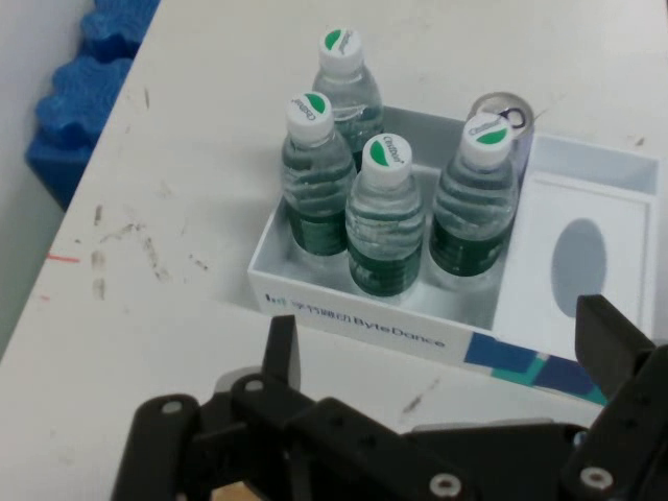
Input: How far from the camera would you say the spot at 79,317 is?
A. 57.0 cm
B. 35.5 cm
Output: A
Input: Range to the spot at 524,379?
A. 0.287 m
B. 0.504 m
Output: B
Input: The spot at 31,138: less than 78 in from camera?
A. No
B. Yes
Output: B
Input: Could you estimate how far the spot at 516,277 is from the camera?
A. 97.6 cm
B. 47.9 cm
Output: B
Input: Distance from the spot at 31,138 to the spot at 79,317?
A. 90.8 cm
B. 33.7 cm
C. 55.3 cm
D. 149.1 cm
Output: B
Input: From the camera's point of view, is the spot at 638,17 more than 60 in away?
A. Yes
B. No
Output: B
